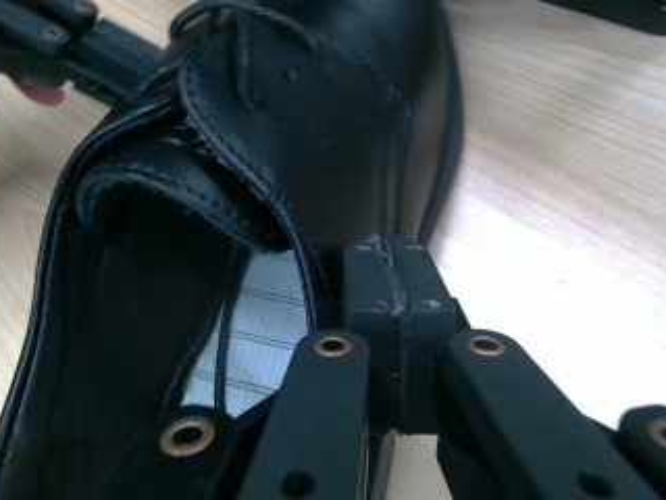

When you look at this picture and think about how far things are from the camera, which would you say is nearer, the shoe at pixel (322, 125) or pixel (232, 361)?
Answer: The shoe at pixel (322, 125).
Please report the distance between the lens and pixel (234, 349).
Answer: 184 millimetres.
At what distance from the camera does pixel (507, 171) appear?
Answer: 179 millimetres.
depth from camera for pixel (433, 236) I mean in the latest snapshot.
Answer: 178 millimetres.
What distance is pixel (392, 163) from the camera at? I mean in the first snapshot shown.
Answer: 146 millimetres.
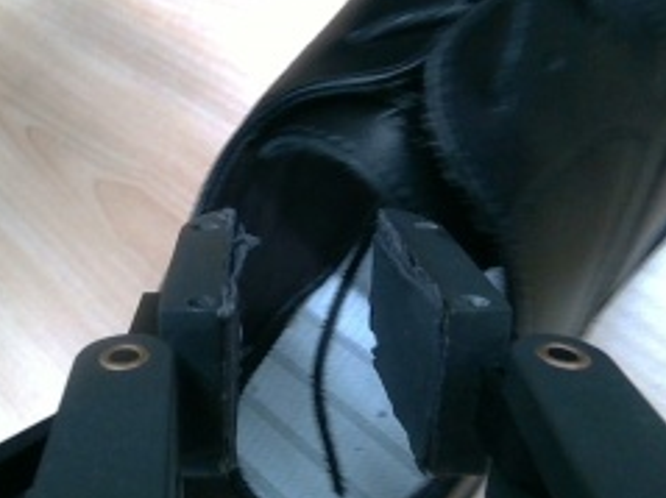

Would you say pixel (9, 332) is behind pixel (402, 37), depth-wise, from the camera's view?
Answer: Yes.
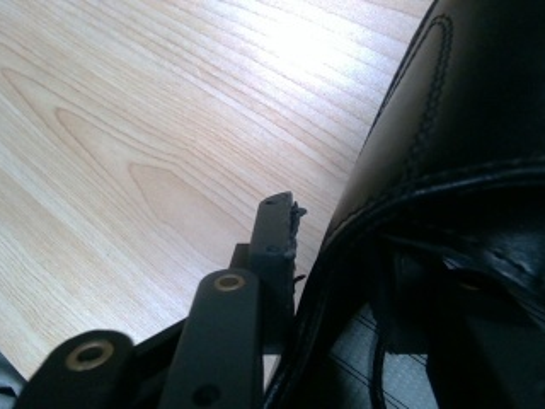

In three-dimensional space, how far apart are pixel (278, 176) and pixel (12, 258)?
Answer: 159 millimetres.
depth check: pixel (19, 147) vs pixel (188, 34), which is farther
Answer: Pixel (19, 147).
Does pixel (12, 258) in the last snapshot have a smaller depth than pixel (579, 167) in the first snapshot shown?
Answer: No.
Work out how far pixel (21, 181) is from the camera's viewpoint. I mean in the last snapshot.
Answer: 214 millimetres.
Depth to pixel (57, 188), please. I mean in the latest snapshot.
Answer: 205 millimetres.
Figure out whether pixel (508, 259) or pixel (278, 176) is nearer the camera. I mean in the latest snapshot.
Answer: Pixel (508, 259).
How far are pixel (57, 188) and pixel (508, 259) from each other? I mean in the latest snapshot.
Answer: 212 millimetres.
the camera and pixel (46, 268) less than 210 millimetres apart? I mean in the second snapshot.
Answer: No.
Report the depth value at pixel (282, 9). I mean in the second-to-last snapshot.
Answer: 249 millimetres.
